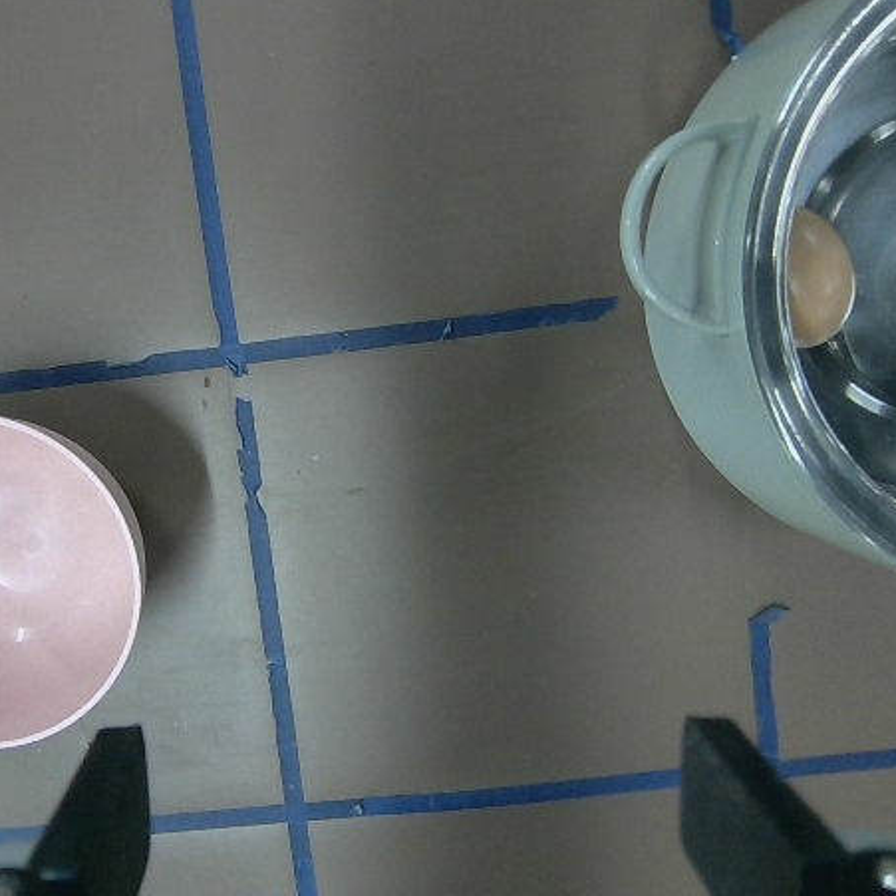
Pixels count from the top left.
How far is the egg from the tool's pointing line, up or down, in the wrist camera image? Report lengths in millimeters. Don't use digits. ninety-seven millimetres up
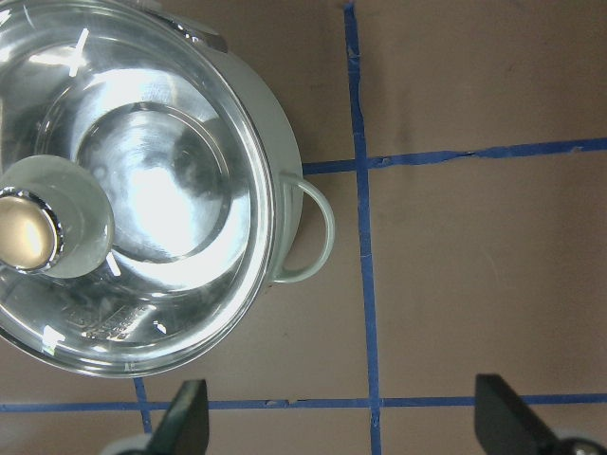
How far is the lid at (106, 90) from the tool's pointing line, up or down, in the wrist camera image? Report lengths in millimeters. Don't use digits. one hundred forty-three millimetres up
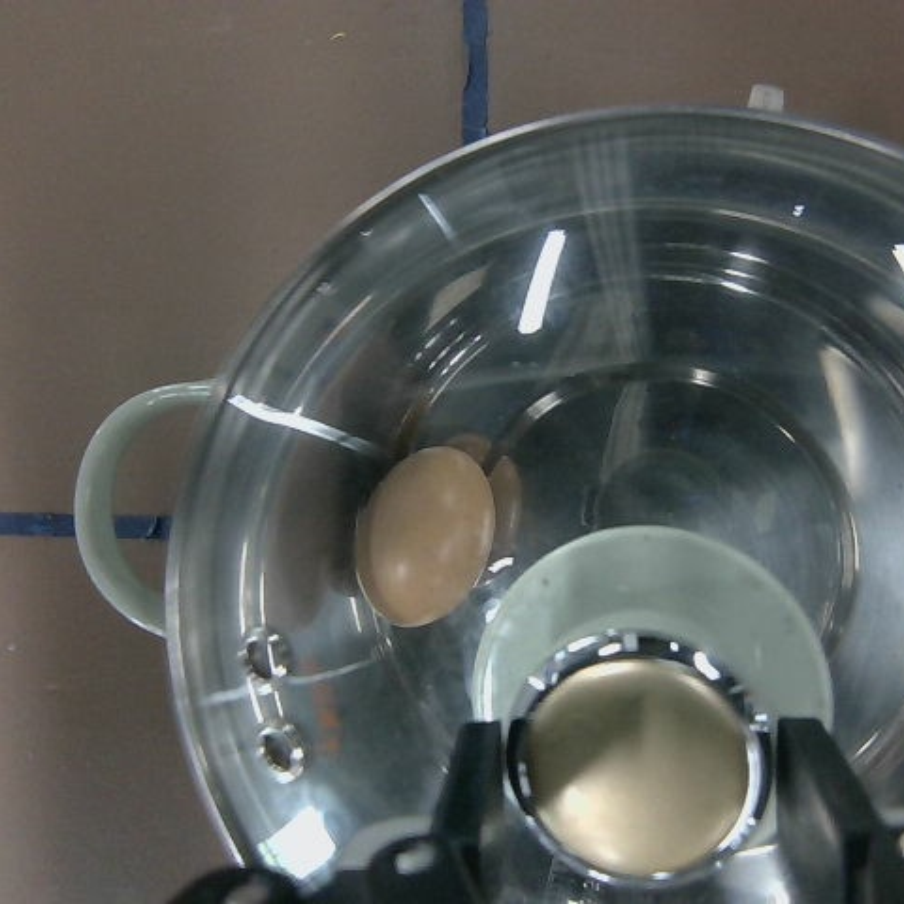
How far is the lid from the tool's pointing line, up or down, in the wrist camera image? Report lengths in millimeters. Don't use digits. eighty-five millimetres up
